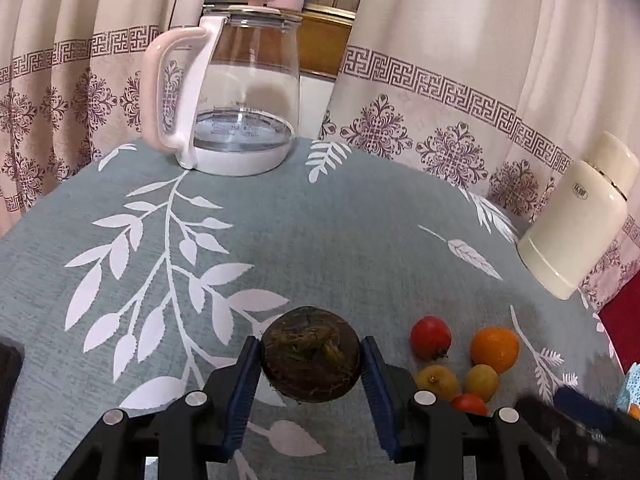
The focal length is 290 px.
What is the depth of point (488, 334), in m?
0.175
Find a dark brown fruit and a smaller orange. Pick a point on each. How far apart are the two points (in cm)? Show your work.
Dark brown fruit: at (309, 349), depth ≈ 10.6 cm
Smaller orange: at (494, 347), depth ≈ 16.7 cm
Gap across the image ≈ 13.2 cm
Depth gap = 16.7 - 10.6 = 6.1 cm
Total distance = √(gap across the image² + depth gap²) = √(13.2² + 6.1²) = 14.5 cm
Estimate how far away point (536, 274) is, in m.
0.312
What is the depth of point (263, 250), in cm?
21.7
